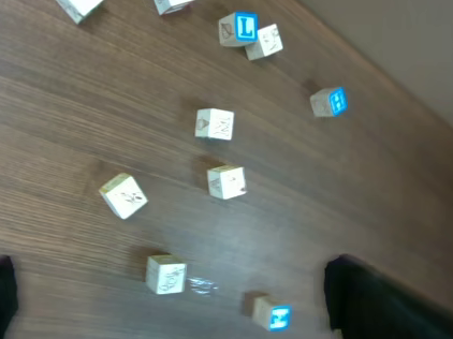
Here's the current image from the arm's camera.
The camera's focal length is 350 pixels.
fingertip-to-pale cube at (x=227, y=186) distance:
0.287 m
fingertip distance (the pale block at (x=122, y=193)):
0.233 m
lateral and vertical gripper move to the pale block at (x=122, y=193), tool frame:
0.050 m to the left and 0.106 m down
